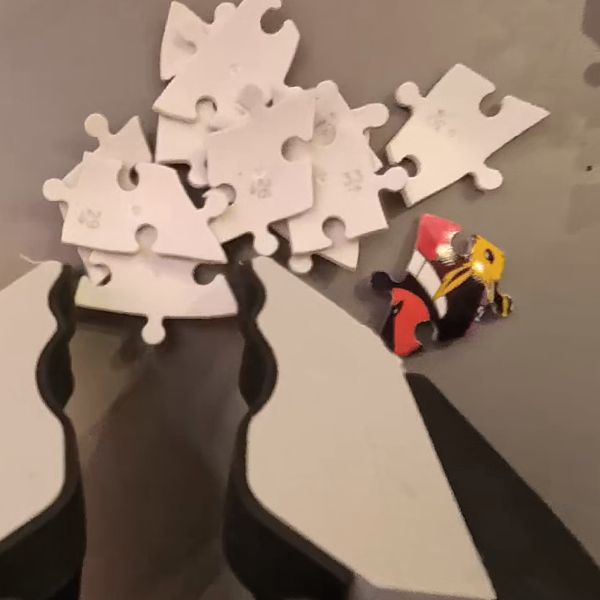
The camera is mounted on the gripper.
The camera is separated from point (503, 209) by 16.3 centimeters.
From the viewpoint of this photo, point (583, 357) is 16.7 centimeters away.
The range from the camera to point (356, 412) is 8.9 centimeters.
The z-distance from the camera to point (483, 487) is 8.1 centimeters.
